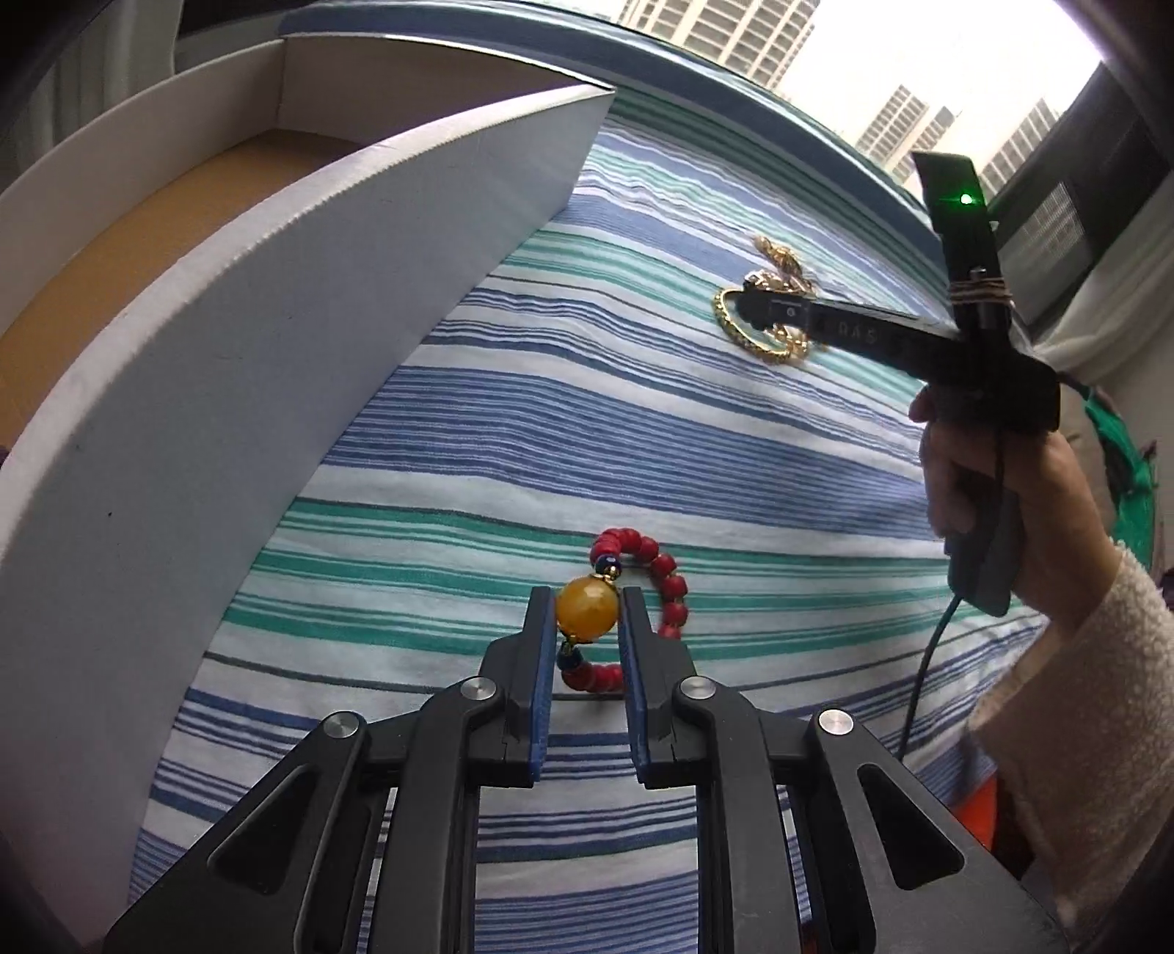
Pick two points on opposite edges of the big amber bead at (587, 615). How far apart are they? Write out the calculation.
True span ≈ 1.9 cm
Opposite edges: (587, 576), (587, 643)
Span in the image = 643 - 576 = 67 px
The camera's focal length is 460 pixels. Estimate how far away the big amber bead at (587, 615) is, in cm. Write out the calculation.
Distance = focal length * true span / span in the image = 460 * 1.9 / 67 = 13.0 cm
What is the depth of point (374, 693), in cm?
12.5
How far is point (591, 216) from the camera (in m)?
0.29
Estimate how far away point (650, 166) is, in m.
0.39
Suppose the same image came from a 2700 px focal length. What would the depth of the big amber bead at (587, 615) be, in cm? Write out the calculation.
Distance = focal length * true span / span in the image = 2700 * 1.9 / 67 = 76.6 cm
